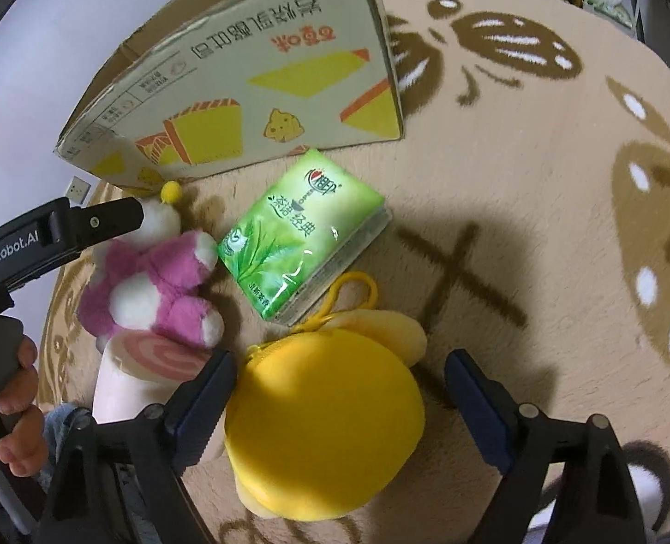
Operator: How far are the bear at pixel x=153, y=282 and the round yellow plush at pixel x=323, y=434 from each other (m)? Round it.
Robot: Approx. 0.12 meters.
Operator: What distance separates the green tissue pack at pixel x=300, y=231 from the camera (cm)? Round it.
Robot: Approx. 13 centimeters.
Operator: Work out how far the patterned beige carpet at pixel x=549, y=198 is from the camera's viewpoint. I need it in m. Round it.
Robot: Approx. 0.12 meters.
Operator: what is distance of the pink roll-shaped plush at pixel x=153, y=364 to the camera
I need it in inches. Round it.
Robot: Approx. 4 inches.
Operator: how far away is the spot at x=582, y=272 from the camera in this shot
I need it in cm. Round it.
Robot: Approx. 11 centimeters.
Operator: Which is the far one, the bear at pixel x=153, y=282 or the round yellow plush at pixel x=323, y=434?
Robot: The bear.
